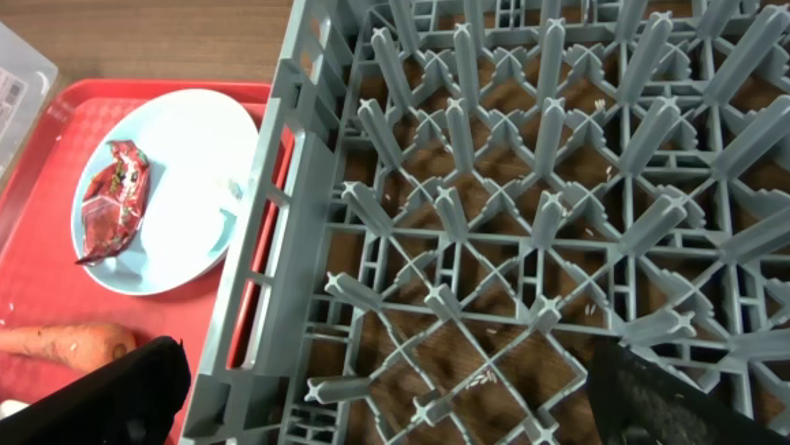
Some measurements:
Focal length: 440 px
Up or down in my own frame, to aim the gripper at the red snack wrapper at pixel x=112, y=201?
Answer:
down
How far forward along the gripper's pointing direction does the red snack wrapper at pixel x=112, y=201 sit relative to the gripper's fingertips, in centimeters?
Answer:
approximately 26.6 centimeters
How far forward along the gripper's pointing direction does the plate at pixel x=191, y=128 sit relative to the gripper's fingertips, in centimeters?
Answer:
approximately 31.9 centimeters
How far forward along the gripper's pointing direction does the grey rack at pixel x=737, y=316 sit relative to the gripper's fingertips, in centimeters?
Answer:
approximately 12.2 centimeters
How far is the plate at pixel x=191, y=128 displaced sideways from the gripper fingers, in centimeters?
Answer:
left: 17.7 centimeters
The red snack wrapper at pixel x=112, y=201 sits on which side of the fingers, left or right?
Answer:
left
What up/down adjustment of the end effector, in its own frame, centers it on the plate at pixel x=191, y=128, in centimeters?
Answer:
down: 3.9 centimeters
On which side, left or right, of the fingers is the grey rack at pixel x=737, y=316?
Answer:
right
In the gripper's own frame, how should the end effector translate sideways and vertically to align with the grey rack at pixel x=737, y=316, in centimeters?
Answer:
right: 19.5 centimeters, down: 8.8 centimeters
